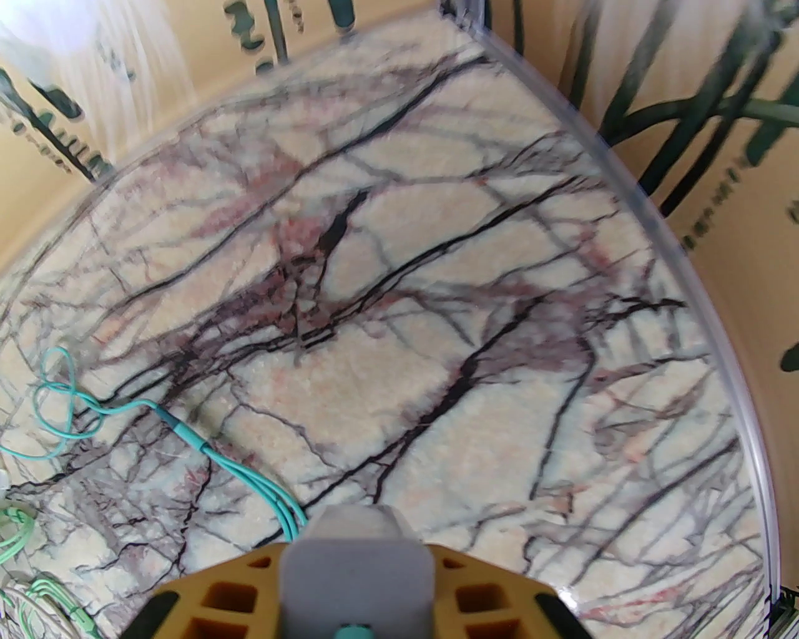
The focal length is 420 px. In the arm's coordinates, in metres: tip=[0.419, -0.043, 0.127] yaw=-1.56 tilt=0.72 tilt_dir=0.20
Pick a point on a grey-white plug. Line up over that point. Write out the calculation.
Grey-white plug: pixel (352, 531)
Spot straight below the gripper: (369, 531)
Offset right in the picture ~ 0.000 m
Offset up in the picture ~ 0.006 m
Picture right, in the arm's axes = (cos(yaw), sin(yaw)) = (cos(-1.56), sin(-1.56)) = (0.011, -1.000)
Picture up, in the arm's axes = (-sin(yaw), cos(yaw)) = (1.000, 0.011)
Move = offset right * picture right + offset up * picture up = 0.000 * (0.011, -1.000) + 0.006 * (1.000, 0.011) = (0.006, 0.000) m
Target = tip + move = (0.419, -0.043) + (0.006, 0.000) = (0.425, -0.043) m
Distance to move = sqrt(0.006**2 + 0.000**2) = 0.006 m
Lined up already (within 0.02 m)? 0.006 < 0.02, so yes
